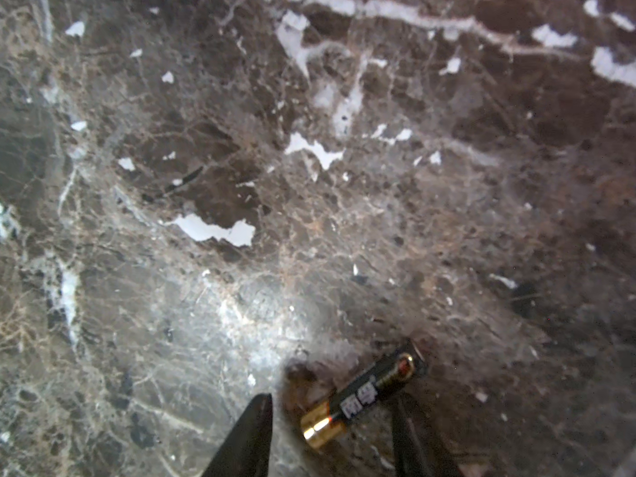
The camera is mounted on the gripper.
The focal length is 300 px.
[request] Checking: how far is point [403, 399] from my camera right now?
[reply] Around 3.3 in
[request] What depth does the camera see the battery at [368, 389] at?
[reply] Around 3.7 in
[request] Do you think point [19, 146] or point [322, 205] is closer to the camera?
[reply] Point [322, 205]
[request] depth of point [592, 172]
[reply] Around 3.4 in
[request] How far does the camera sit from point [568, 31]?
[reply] Around 3.4 in
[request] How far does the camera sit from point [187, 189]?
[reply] Around 4.4 in
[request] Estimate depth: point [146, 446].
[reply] Around 4.6 in
